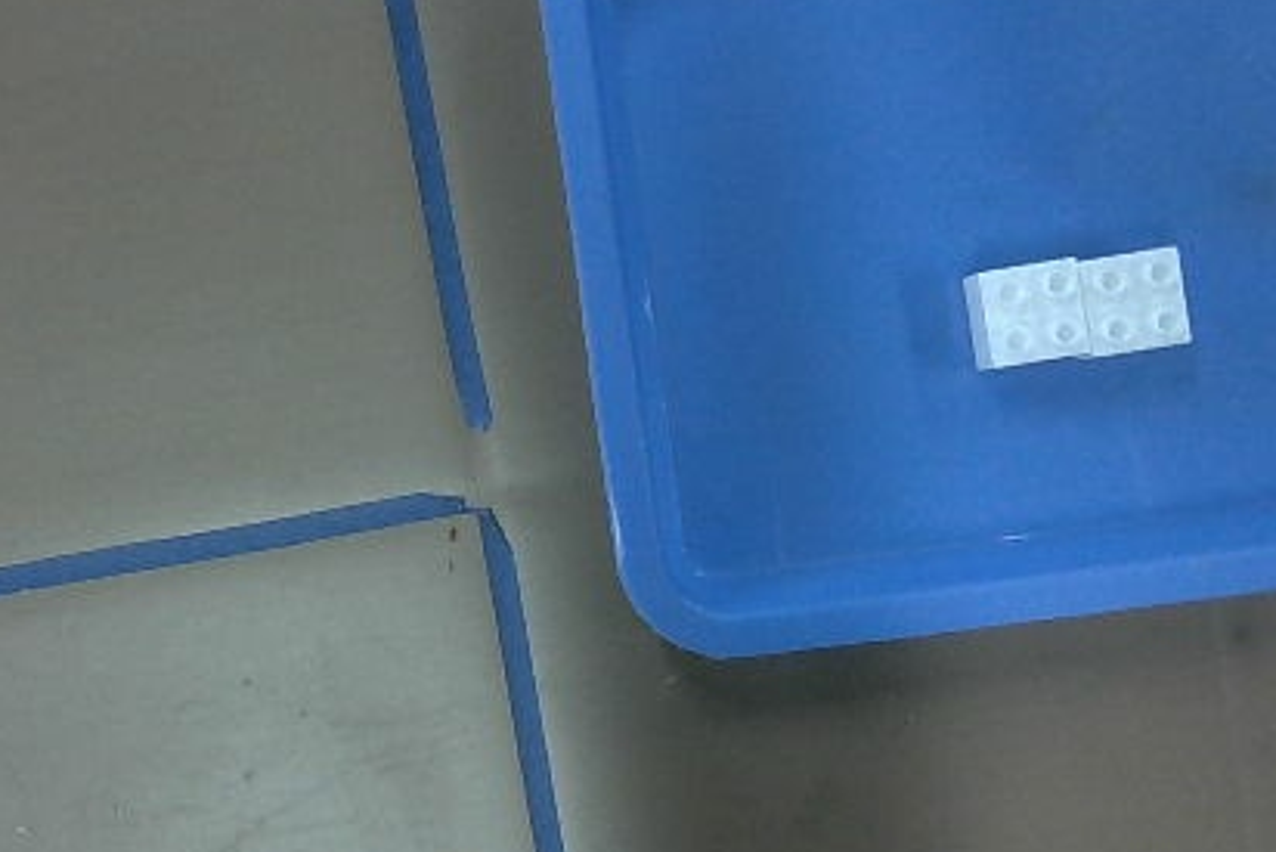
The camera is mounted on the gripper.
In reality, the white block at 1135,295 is 1.2 inches wide.
